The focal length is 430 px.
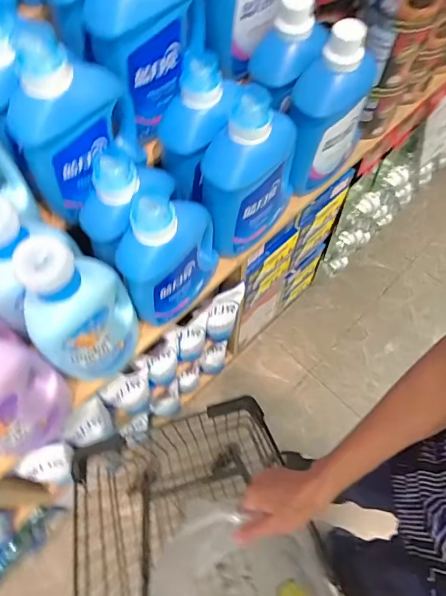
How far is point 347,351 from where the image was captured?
1488mm

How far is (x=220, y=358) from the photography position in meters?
1.268

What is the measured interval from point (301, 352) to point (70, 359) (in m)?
0.997

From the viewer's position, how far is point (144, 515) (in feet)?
2.985

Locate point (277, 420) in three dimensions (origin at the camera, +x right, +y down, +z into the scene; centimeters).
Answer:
(17.2, 39.1, 136.1)

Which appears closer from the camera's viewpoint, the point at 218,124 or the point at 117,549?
the point at 218,124

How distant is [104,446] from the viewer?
73.0cm

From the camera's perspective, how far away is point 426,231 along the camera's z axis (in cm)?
164.8

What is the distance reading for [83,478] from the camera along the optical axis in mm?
682

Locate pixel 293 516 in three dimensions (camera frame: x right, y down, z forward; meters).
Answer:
(0.085, 0.263, 0.513)

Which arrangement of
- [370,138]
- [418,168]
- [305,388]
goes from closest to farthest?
[370,138] → [418,168] → [305,388]

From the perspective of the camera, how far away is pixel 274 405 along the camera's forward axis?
1385 millimetres

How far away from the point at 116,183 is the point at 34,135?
11.8 cm

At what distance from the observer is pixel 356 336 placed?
151.4 cm

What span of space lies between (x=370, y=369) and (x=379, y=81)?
0.933 metres

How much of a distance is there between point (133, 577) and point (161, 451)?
306 mm

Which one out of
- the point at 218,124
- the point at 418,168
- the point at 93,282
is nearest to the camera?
the point at 93,282

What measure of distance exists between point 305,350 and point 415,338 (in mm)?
397

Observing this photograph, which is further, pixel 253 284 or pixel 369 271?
pixel 369 271

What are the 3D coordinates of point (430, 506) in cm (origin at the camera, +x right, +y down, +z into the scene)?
(20.4, 20.5, 42.2)

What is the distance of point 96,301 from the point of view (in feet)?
1.767

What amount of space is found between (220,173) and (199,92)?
118 millimetres
